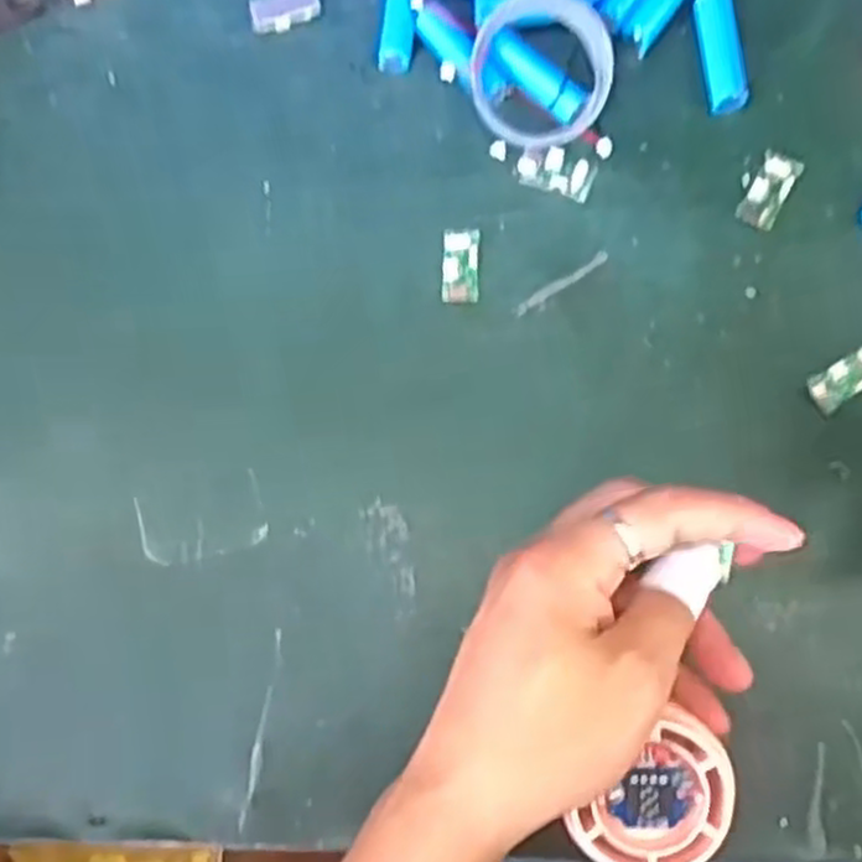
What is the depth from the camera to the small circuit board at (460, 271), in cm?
37.7
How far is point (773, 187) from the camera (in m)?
0.370
